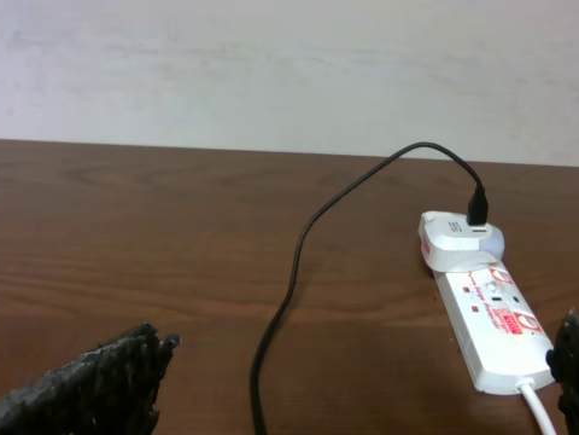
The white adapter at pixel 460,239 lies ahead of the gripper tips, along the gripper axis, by 22.8 centimeters.
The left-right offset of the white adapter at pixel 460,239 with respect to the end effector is 9.6 centimeters right.
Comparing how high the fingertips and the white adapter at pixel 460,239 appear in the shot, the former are lower.
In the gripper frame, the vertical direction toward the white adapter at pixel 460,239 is down.
